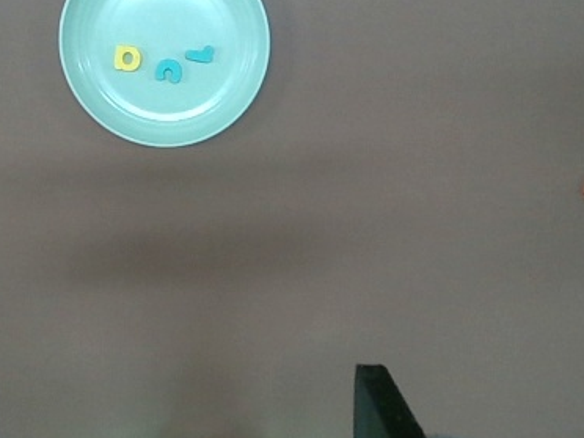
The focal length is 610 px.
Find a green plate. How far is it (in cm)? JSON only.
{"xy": [164, 19], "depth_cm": 58.9}
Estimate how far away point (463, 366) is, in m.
0.69
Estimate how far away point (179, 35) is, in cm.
59.3
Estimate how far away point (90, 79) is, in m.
0.59
